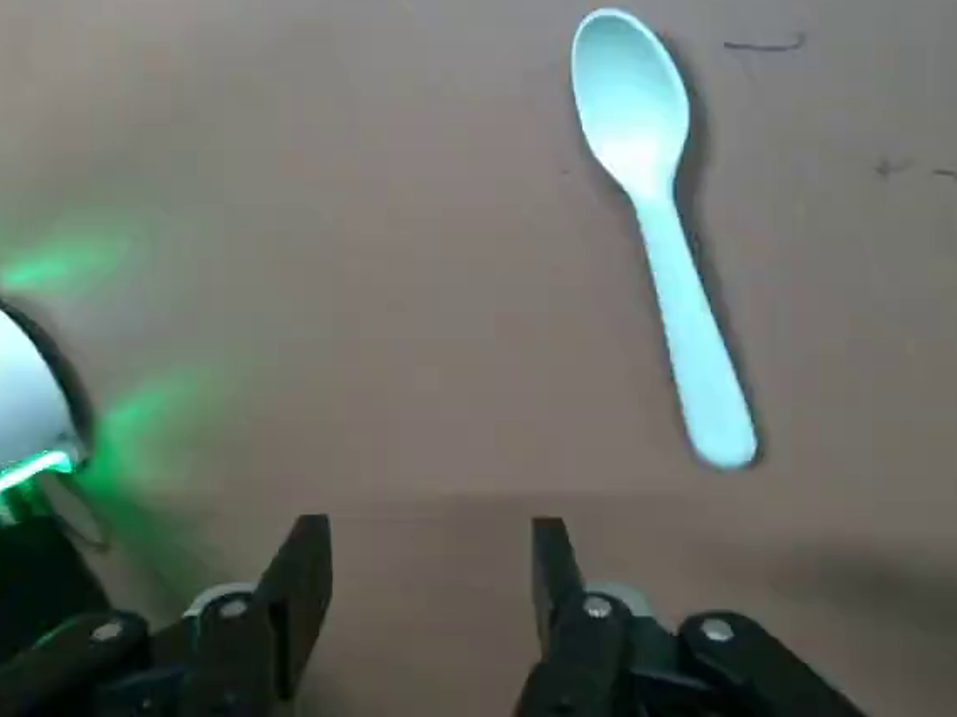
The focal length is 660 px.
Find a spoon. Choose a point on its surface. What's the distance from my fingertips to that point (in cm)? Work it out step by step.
Where the fingertips would meet: pixel (433, 543), depth ≈ 15.6 cm
Spoon: pixel (665, 233), depth ≈ 21.3 cm
Forward = object depth − fingertip depth = 21.3 − 15.6 = 5.7 cm
Right of the fingertips ≈ 7.2 cm
Down from the fingertips ≈ -8.1 cm
Total distance = √(forward² + right² + down²) = √(5.7² + 7.2² + (-8.1)²) = 12.2 cm
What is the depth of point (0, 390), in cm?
50.1
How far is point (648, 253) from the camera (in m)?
0.223
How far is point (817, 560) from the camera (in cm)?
23.6
